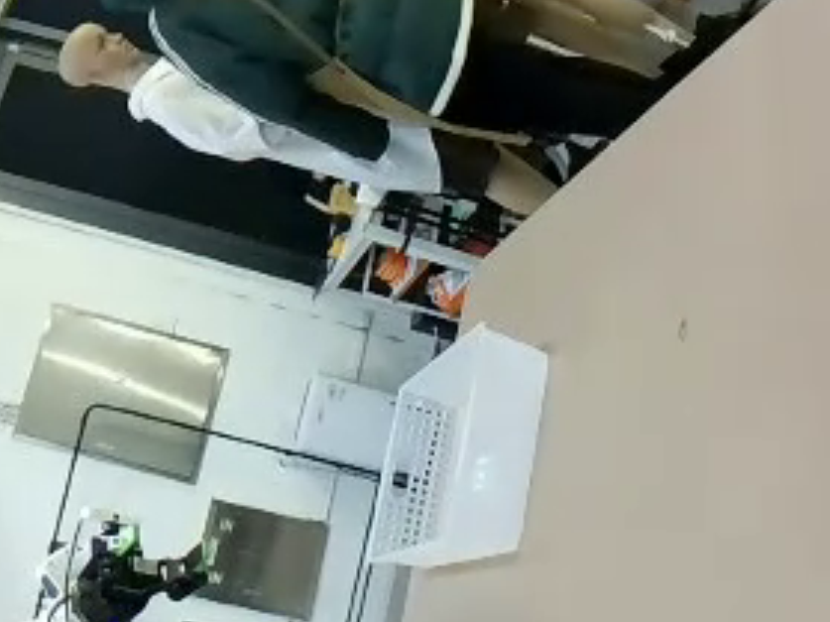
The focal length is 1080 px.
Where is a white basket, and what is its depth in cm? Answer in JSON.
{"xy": [471, 492], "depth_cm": 97.1}
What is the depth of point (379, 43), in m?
2.067
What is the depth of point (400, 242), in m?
3.296
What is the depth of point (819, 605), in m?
0.528
